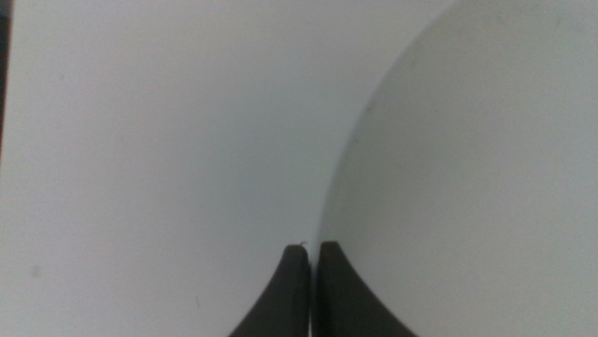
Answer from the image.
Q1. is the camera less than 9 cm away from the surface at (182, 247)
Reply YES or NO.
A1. NO.

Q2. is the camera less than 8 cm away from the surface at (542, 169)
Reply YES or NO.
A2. NO.

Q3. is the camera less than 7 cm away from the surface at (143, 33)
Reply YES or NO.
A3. NO.

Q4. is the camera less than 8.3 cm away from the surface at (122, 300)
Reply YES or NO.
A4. NO.

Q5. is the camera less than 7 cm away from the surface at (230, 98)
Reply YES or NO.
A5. NO.

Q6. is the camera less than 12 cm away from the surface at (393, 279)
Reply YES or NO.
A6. NO.

